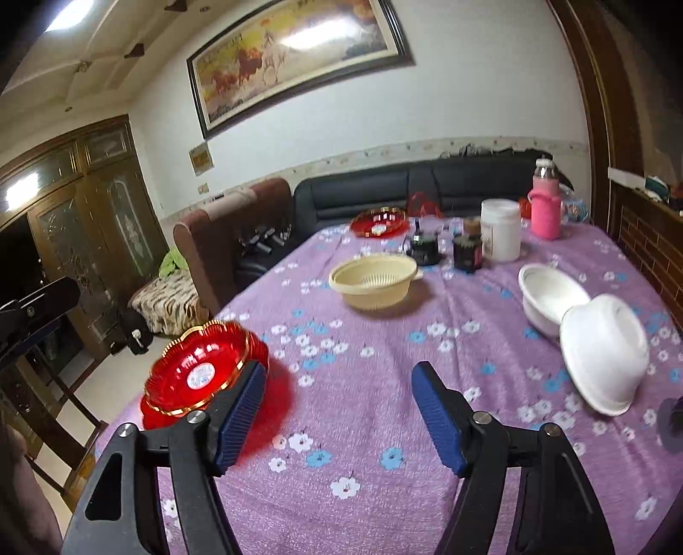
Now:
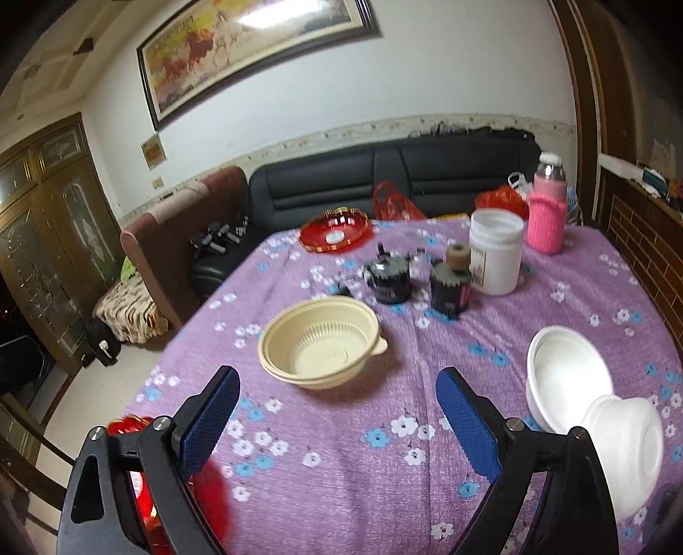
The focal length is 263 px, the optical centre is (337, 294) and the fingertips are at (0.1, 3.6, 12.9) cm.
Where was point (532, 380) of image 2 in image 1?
[528, 292]
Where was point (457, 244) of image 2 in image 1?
[471, 219]
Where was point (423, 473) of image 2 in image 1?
[452, 356]
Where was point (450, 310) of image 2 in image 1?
[468, 266]
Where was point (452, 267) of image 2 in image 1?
[468, 235]
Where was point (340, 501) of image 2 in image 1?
[390, 376]
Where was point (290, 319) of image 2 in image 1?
[350, 268]
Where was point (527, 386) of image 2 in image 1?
[524, 301]
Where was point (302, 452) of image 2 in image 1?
[359, 348]
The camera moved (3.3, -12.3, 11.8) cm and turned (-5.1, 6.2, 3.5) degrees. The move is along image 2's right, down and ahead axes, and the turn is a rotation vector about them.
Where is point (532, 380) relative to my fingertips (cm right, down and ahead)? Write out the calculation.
Match in image 1: (528, 292)
Lens distortion: too large to triangulate
Depth by eye ≈ 16.8 cm
Right of the camera ≈ 16.6 cm
Down from the camera ≈ 7.3 cm
Offset = (right, down, depth) − fingertips = (16.6, 7.3, 16.8) − (0.1, 3.6, 12.9) = (16.5, 3.7, 3.9) cm
Between the fingers? no
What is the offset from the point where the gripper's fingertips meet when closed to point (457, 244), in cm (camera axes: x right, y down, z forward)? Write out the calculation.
Match in image 1: (471, 219)
Lens distortion: too large to triangulate
Depth by eye ≈ 31.0 cm
Right of the camera ≈ 15.6 cm
Down from the camera ≈ -6.4 cm
Offset = (right, down, depth) − fingertips = (15.6, -6.4, 31.0) − (0.1, 3.6, 12.9) = (15.5, -10.0, 18.1) cm
Between the fingers? no
